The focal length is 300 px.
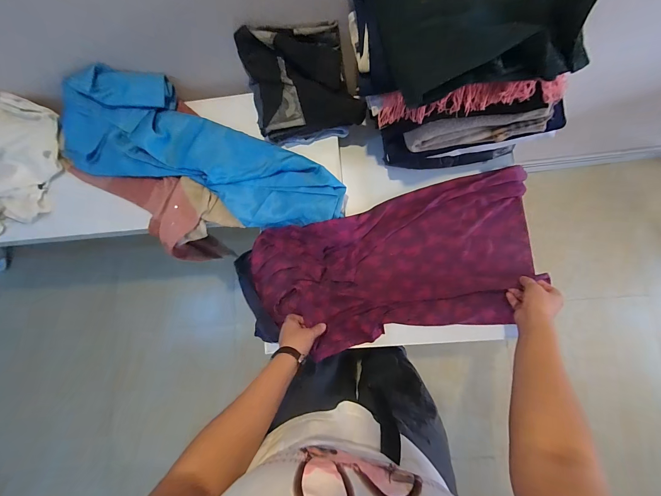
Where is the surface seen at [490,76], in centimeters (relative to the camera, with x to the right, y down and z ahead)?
(21.3, -22.8, 39.5)

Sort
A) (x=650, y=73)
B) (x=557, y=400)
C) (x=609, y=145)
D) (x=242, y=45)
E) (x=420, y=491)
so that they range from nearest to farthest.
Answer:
(x=420, y=491) → (x=557, y=400) → (x=242, y=45) → (x=650, y=73) → (x=609, y=145)

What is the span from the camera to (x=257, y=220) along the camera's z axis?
0.666m

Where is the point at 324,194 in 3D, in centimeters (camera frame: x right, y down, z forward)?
(-1.4, -11.8, 65.3)

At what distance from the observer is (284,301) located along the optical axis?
67.4cm

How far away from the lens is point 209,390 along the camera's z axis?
1786 millimetres

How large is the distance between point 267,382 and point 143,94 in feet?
2.227

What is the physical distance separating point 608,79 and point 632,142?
1.028 feet

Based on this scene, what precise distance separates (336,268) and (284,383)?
264mm

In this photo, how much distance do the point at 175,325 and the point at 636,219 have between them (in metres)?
2.356

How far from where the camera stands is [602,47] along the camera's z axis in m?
1.345

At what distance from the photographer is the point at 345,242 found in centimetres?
65.5

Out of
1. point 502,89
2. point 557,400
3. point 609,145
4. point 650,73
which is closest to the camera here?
point 557,400

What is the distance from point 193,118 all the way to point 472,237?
2.295 feet

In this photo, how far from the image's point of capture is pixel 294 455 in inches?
11.69

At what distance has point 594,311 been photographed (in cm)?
134.4

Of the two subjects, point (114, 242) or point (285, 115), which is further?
point (114, 242)

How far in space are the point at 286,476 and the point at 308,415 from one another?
8.50 inches

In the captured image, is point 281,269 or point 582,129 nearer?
point 281,269

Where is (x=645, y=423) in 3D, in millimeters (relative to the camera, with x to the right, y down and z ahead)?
(1359, 756, 1287)

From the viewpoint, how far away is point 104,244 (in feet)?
4.969

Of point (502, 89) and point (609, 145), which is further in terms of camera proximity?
point (609, 145)

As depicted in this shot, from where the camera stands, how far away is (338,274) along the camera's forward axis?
0.668m
